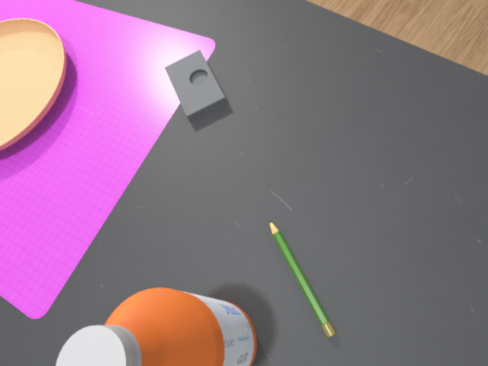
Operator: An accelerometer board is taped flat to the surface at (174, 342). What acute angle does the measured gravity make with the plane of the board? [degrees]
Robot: 30°.
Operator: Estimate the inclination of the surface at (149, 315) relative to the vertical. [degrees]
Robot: 30°.
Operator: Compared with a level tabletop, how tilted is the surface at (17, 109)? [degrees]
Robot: 0°.
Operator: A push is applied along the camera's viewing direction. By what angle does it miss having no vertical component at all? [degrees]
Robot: 65°.
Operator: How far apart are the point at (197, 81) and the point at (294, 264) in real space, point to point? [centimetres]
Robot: 23.6 cm.
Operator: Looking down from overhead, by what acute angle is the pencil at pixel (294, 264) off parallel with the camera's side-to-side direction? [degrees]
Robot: 64°.
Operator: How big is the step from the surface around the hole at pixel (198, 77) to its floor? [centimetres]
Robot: 0.6 cm.
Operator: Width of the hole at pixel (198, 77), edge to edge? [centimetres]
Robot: 2.2 cm.
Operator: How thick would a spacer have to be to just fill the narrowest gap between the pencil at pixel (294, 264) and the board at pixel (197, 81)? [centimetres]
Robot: 14.5 cm.
